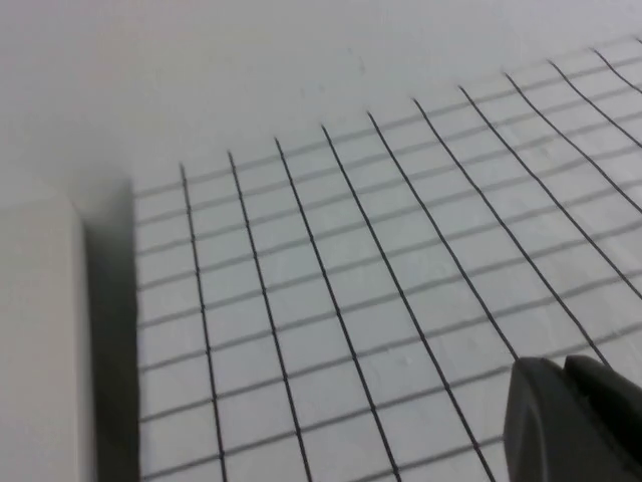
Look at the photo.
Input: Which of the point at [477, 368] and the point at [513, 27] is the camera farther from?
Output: The point at [513, 27]
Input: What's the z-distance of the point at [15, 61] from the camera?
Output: 50.5 centimetres
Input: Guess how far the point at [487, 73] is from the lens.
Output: 61.9 centimetres
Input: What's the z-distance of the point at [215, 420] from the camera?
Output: 39.2 centimetres
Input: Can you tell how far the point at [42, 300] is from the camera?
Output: 50.3 centimetres
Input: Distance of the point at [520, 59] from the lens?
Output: 61.6 centimetres
